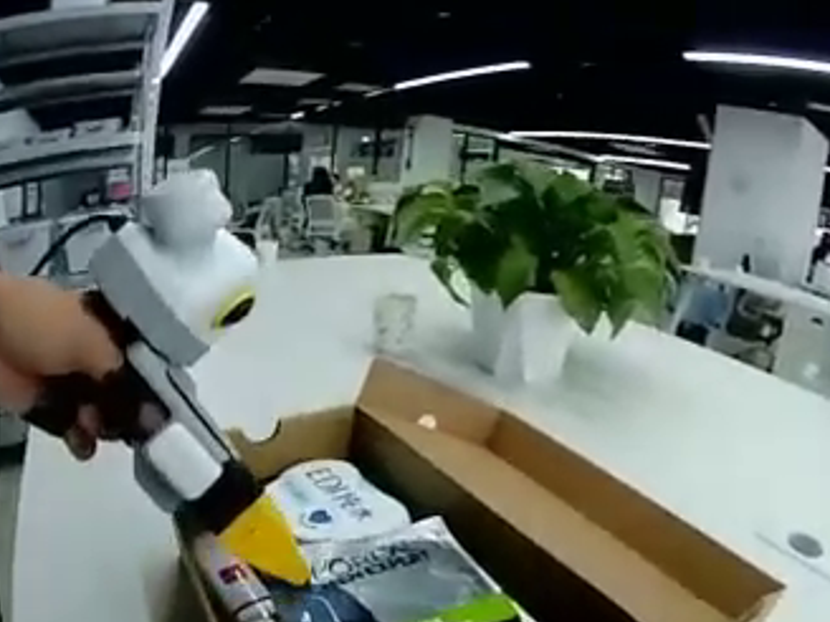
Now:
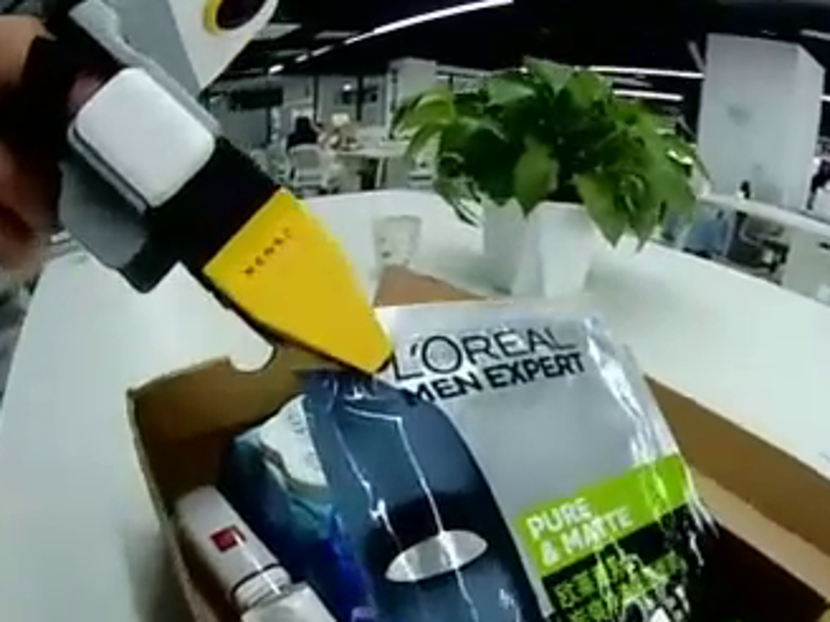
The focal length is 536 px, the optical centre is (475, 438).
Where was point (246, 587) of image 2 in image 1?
[245, 612]
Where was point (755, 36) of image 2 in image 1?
[762, 109]
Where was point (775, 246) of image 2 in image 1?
[772, 320]
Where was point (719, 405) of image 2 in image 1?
[666, 487]
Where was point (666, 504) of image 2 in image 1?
moved
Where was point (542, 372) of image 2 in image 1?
moved
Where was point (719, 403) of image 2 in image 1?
[666, 485]
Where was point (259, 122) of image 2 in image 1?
[276, 168]
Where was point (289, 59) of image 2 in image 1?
[311, 107]
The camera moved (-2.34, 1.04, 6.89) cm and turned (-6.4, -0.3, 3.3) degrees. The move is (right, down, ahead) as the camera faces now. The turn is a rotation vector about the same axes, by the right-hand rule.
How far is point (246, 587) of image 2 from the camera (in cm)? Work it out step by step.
Match in image 1: (245, 612)
Lens distortion: too large to triangulate
Estimated depth ≈ 20.8 cm
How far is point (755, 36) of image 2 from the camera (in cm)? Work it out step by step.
Match in image 1: (762, 109)
Lens distortion: too large to triangulate
Estimated depth ≈ 362.3 cm
